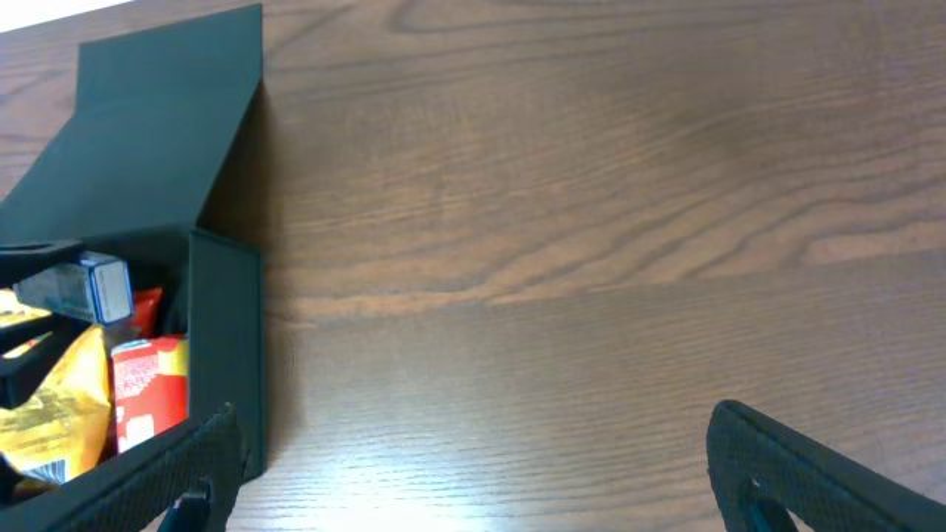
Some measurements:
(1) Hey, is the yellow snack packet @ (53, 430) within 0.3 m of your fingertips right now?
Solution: Nope
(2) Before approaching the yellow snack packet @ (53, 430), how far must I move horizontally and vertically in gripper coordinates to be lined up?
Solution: 0.290 m left and 0.172 m down
